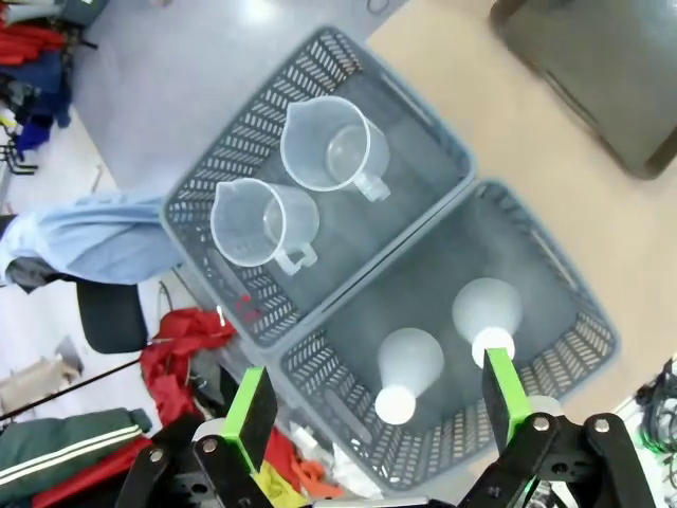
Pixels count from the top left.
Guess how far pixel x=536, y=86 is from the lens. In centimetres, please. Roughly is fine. 39
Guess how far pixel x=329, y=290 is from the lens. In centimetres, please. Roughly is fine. 50
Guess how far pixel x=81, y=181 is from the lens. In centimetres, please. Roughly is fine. 192
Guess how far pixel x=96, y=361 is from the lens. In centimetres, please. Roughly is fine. 202
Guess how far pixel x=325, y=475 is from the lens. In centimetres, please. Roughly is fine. 142
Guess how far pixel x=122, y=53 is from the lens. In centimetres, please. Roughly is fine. 173
